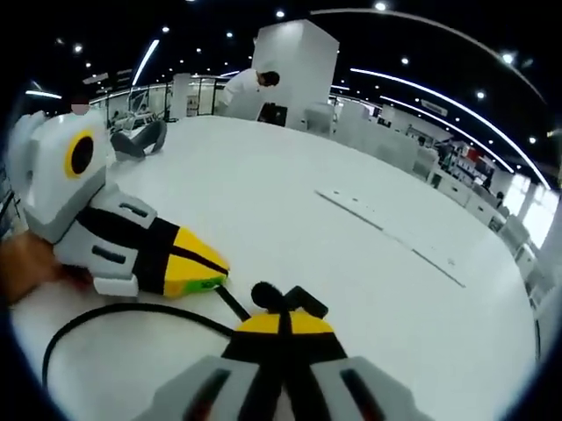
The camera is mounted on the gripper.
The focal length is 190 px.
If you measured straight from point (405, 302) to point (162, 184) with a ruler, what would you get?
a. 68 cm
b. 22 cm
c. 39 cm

c

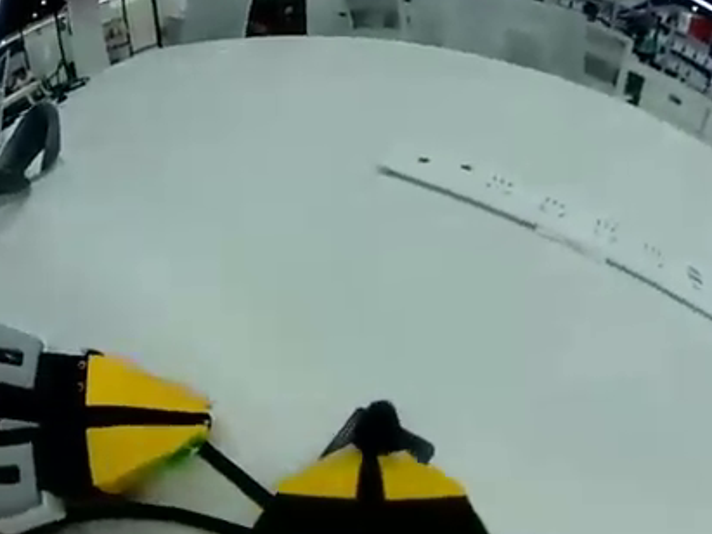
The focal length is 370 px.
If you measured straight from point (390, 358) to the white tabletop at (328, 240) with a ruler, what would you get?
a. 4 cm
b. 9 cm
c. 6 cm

b

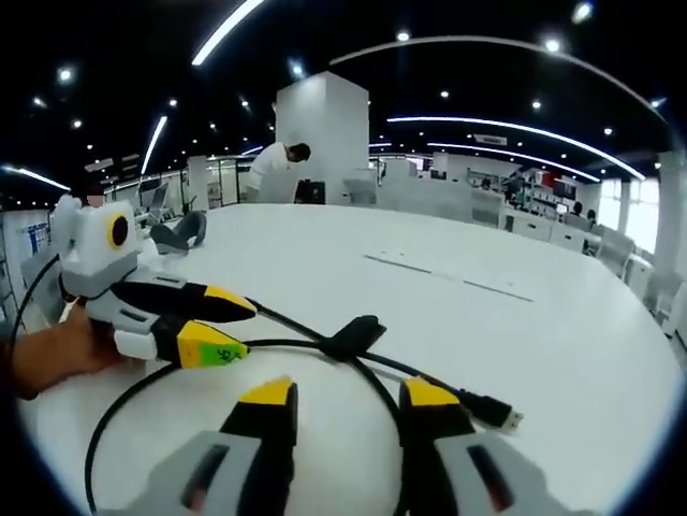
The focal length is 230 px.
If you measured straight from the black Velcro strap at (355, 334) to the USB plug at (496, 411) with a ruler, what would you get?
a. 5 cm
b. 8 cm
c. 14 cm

c

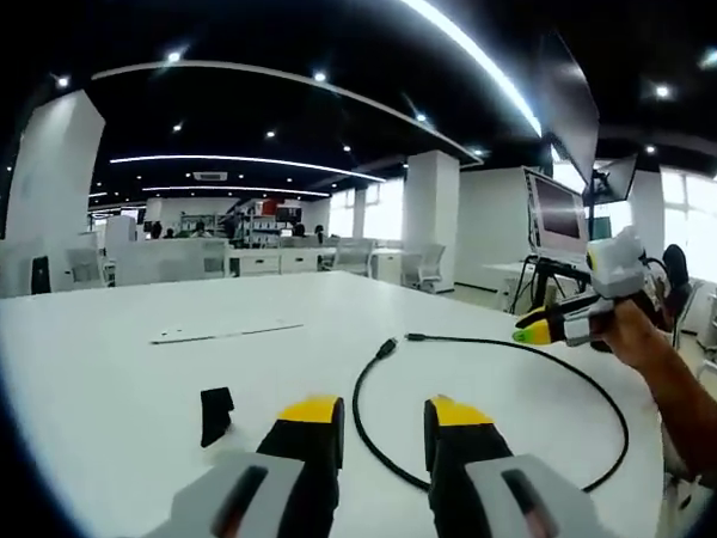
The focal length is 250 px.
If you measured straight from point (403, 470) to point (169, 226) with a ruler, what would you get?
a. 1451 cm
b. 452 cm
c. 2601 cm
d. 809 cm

d

